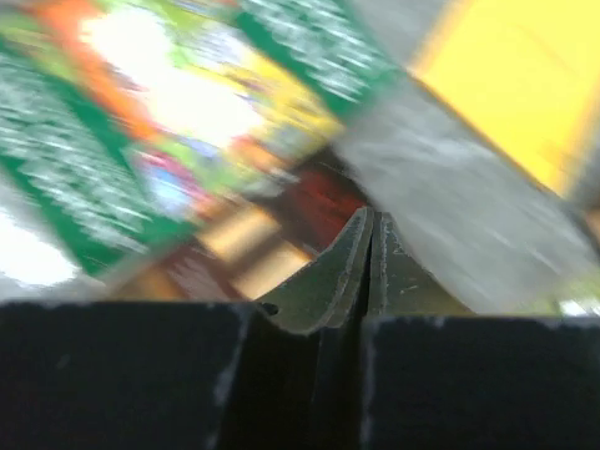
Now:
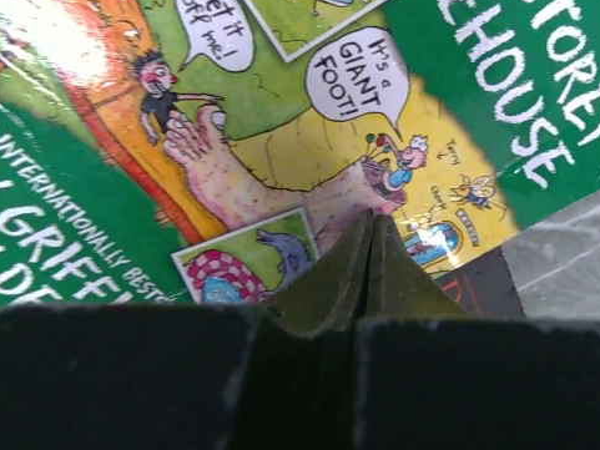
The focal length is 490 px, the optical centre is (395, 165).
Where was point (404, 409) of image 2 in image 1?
on the gripper
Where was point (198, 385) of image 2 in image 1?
on the gripper
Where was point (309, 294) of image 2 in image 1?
on the gripper
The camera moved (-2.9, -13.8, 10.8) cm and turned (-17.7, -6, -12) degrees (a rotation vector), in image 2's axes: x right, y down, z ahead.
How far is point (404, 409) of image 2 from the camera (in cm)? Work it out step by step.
Same point in image 1: it moves with the camera, so can't triangulate
Depth by eye ≈ 3.0 cm
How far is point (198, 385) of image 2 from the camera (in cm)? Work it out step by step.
Same point in image 1: it moves with the camera, so can't triangulate
Depth by eye ≈ 3.1 cm
